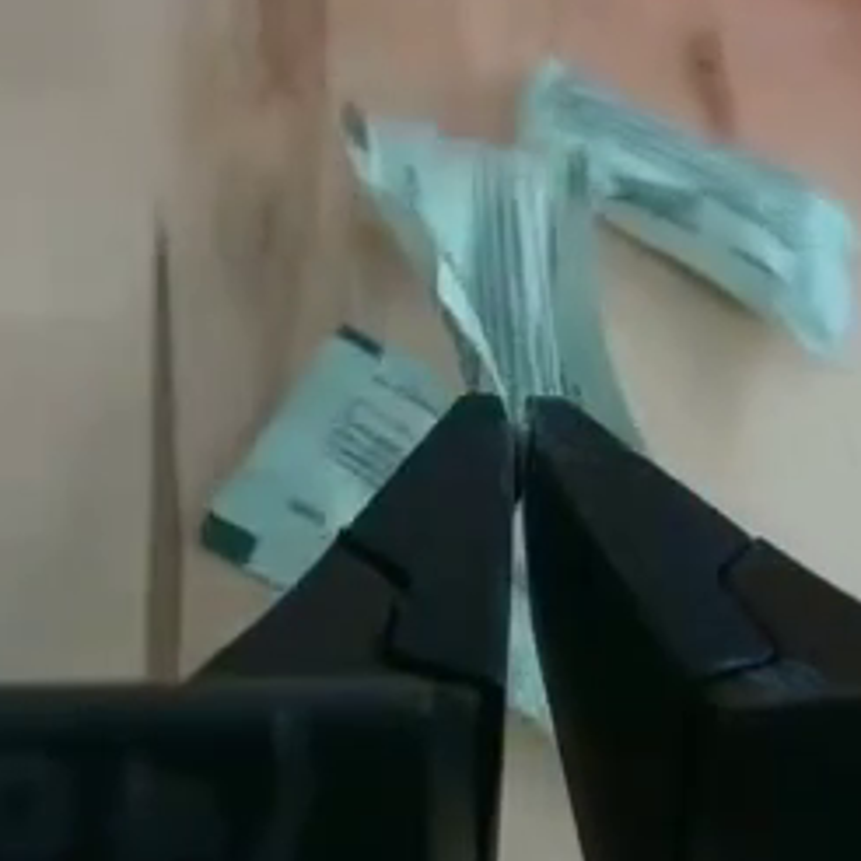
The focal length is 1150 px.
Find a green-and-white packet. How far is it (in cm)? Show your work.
Position in the image: (712, 204)
Edges: (525, 89), (851, 294)
Span in pixels = √((851 − 525)² + (294 − 89)²) = 385 px
True span ≈ 5.5 cm
Distance from the camera = focal length × true span / span in pixels = 1150 × 5.5 / 385 = 16.4 cm
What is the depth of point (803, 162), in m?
0.178
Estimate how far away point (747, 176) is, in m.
0.162
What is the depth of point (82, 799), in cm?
3.6
